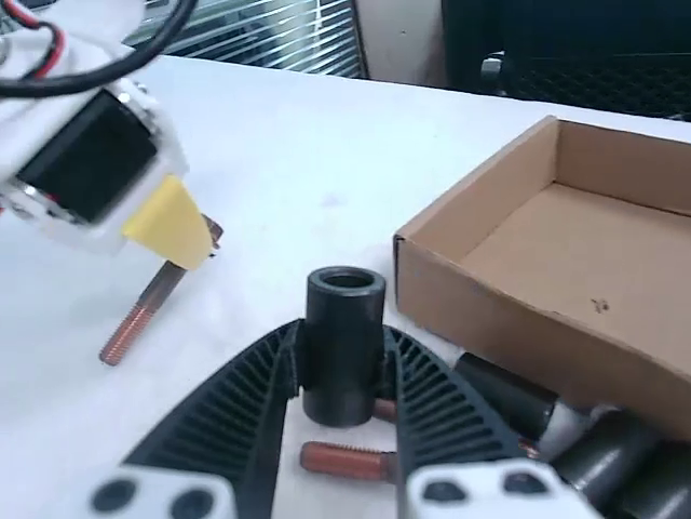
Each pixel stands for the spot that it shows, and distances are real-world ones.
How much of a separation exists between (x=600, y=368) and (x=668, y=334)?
0.065 meters

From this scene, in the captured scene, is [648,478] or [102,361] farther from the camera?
[102,361]

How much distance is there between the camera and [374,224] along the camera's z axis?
291 millimetres

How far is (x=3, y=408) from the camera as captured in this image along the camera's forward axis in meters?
0.208

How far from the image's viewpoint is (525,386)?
175 mm

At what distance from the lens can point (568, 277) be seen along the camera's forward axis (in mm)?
239

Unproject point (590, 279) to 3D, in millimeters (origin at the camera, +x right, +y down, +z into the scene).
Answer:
(113, 9, 236)

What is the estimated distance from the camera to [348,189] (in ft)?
1.066

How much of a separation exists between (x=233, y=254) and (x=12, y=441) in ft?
0.436

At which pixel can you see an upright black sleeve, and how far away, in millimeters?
(346, 297), 113 millimeters

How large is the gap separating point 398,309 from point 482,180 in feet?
0.250

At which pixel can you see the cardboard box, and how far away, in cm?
(509,314), 17.7 cm

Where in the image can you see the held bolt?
(141, 314)

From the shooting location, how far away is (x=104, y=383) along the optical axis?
0.215 m

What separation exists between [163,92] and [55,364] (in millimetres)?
358

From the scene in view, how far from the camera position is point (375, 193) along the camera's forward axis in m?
0.318

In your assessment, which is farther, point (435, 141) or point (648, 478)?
point (435, 141)

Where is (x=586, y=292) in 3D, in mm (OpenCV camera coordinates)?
(108, 15, 230)

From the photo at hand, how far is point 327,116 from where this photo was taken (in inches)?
16.62

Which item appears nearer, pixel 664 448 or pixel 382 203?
pixel 664 448
